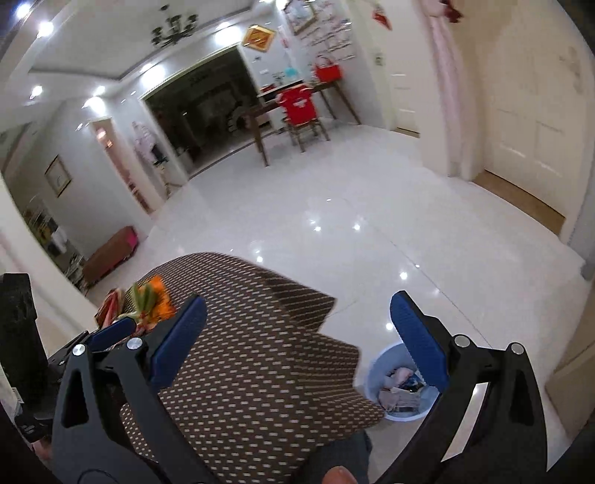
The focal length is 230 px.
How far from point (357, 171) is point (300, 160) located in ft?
2.937

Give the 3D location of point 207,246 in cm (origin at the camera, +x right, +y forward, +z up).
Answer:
(-80.6, 194.3, -12.7)

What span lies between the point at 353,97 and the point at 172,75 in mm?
3387

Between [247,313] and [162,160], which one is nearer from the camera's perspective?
[247,313]

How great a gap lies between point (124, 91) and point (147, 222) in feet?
9.371

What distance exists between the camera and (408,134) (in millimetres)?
2200

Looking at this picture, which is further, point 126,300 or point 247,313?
point 126,300

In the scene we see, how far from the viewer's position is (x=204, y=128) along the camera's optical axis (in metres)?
4.396

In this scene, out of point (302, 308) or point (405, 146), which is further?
point (405, 146)

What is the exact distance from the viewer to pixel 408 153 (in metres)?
1.886

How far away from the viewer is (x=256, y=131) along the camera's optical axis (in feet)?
9.219

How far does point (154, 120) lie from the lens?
3.492m

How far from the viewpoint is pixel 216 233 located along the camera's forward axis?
205.4cm

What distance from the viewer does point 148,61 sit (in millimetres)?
2614

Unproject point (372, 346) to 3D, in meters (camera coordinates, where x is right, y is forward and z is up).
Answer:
(0.304, 0.831, -0.471)

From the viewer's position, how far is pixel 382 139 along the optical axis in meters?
2.304

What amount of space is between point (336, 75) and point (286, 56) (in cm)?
177.0

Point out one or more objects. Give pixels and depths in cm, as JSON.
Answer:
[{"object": "brown bench", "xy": [112, 252], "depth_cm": 245.6}, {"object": "light blue bin", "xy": [399, 387], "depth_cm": 60.1}]
